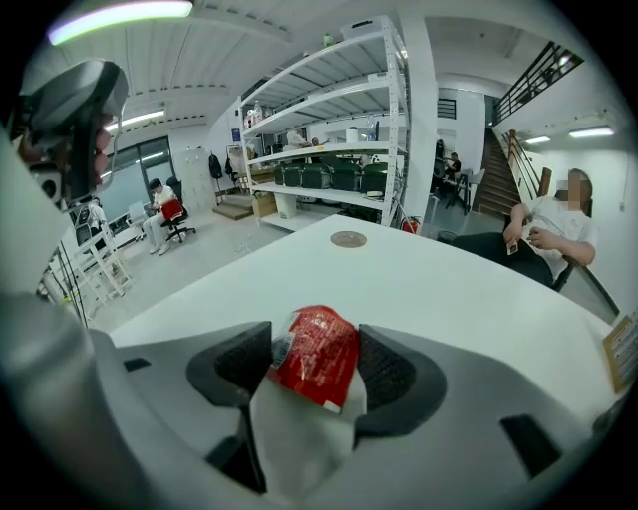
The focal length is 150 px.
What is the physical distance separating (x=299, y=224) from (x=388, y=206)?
1186 mm

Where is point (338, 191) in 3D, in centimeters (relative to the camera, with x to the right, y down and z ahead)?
(20.5, -58.4, 139.9)

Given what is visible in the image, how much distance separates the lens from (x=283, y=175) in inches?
67.42

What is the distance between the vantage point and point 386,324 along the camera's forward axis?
12.3cm

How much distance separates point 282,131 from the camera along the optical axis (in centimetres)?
189.6

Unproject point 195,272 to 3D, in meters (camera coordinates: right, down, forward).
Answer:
(-1.452, 0.252, 1.499)

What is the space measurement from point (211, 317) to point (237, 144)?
19.770 feet

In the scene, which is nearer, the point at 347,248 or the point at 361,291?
the point at 361,291

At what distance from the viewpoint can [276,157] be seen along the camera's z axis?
1492 millimetres

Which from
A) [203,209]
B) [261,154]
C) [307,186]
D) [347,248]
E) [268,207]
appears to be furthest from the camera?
[261,154]

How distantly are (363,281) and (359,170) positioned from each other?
1361mm

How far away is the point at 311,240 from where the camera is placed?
0.26 meters

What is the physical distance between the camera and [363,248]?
0.22 meters

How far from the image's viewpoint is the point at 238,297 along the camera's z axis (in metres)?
0.16

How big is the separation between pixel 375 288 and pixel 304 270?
3.51 inches

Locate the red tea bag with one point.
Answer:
[314, 352]

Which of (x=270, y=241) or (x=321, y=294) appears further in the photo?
(x=270, y=241)

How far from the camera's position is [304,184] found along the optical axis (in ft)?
5.13
